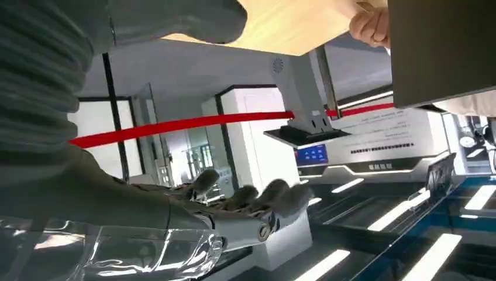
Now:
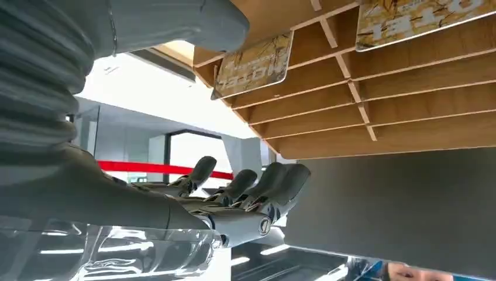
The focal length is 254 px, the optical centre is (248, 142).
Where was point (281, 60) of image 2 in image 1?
out of view
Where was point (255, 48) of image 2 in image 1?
out of view
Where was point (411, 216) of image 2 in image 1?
out of view
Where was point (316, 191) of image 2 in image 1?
[429, 34]
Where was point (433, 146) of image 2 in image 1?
out of view
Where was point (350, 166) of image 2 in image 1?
out of view
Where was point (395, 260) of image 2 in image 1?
out of view
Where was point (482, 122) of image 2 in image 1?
out of view
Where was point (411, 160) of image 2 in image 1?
out of view
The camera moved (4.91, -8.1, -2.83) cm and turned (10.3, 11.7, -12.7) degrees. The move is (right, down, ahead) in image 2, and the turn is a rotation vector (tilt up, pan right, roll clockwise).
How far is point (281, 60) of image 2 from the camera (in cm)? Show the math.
In image 1: out of view, so can't triangulate
Depth by eye ≈ 14.0 cm
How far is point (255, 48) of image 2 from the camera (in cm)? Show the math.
In image 1: out of view, so can't triangulate
Depth by eye ≈ 16.1 cm
